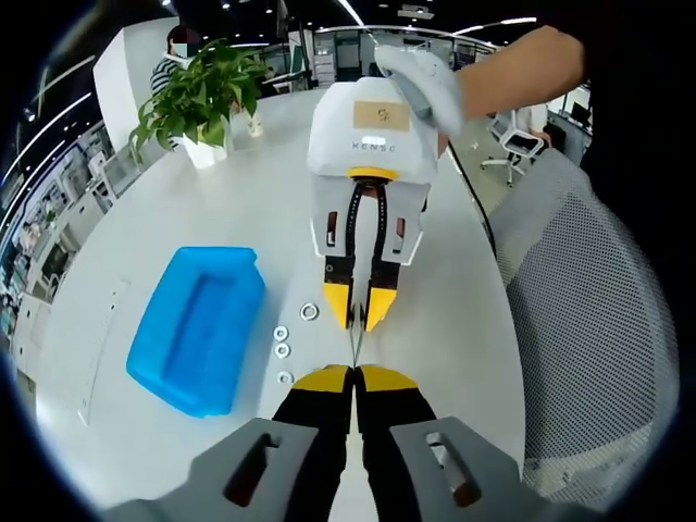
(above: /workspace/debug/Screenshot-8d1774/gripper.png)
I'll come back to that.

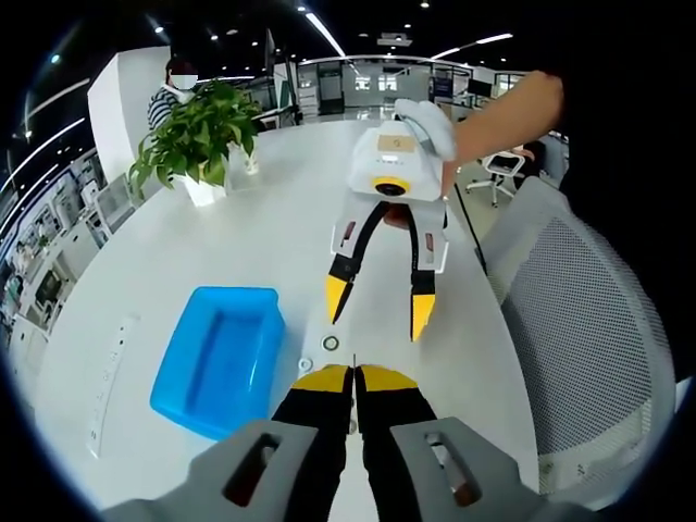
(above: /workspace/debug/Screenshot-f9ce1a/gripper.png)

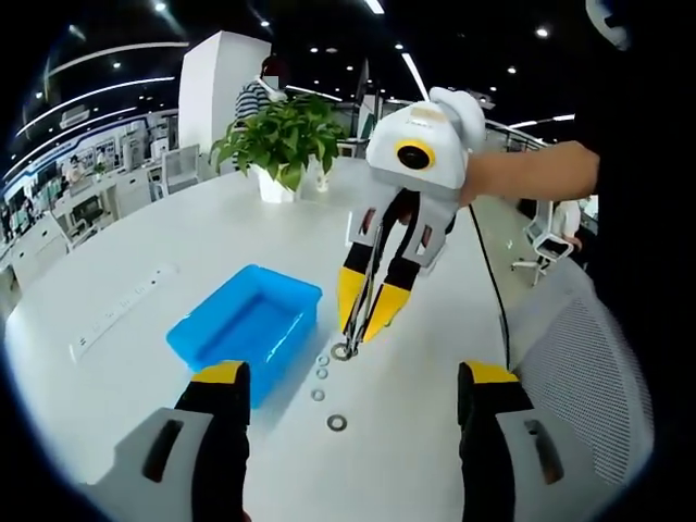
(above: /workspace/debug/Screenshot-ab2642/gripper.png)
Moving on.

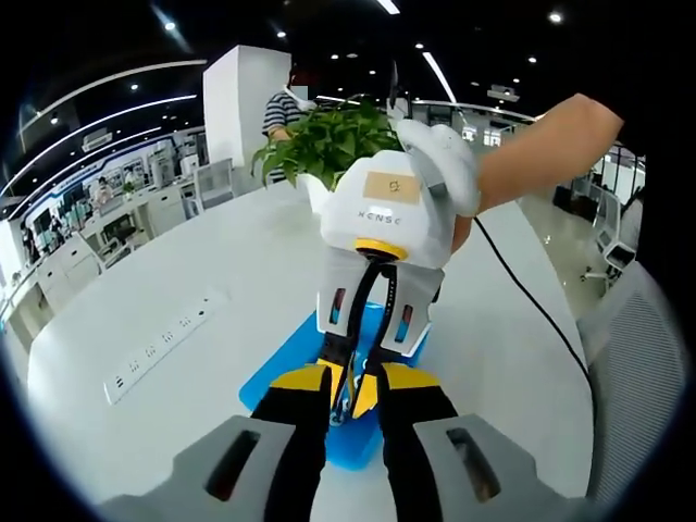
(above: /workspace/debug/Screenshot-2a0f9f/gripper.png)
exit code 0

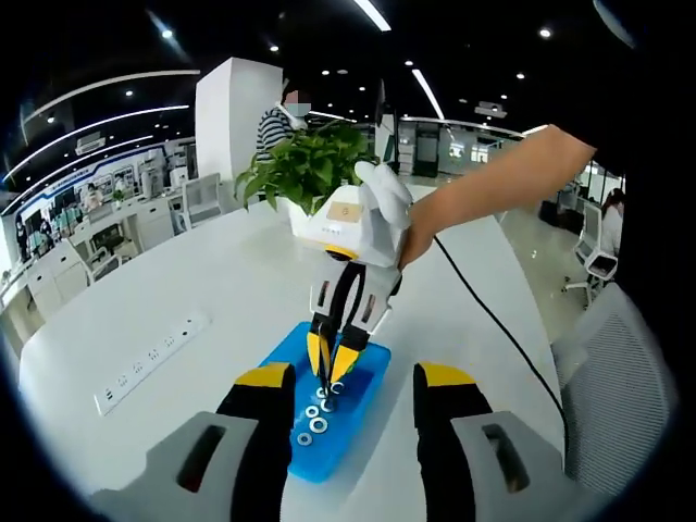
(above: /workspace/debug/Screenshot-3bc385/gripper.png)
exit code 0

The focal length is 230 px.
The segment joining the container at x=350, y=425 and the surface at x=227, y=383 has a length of 17.9 cm.
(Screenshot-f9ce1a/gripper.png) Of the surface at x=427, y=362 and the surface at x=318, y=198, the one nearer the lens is the surface at x=427, y=362.
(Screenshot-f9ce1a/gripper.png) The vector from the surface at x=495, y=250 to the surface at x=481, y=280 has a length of 5.9 cm.
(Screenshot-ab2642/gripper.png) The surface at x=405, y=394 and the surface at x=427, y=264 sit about 15.4 cm from each other.
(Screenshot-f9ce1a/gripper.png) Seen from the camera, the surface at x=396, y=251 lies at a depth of 34.9 cm.
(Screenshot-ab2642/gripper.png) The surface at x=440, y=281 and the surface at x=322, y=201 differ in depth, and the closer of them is the surface at x=440, y=281.
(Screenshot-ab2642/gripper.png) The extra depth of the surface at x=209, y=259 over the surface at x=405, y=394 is 17.2 cm.
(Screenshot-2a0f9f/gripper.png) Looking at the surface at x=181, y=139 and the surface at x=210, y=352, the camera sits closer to the surface at x=210, y=352.
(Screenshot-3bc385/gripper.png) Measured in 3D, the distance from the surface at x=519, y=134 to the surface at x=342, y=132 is 620.1 cm.
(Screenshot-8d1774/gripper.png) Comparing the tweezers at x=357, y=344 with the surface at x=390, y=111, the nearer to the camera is the surface at x=390, y=111.
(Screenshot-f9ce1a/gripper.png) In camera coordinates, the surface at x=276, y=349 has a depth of 22.7 cm.
